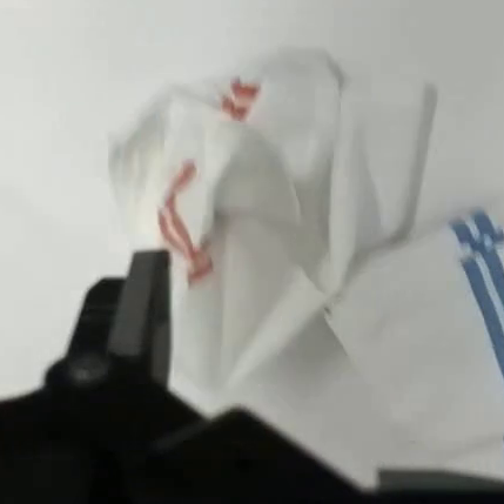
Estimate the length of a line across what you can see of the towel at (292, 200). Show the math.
Physical size: about 16.8 cm
Edge pixels: (246, 67), (327, 301)
Size in the image = sqrt((327 - 246)^2 + (301 - 67)^2) = 248 px
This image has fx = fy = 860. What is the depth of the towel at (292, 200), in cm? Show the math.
Distance from the camera = focal length * physical size / size in the image = 860 * 16.8 / 248 = 58.3 cm
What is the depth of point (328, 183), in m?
0.579
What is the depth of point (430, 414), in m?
0.572
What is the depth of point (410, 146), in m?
0.577
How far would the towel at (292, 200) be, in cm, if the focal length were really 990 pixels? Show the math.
Distance from the camera = focal length * physical size / size in the image = 990 * 16.8 / 248 = 67.1 cm
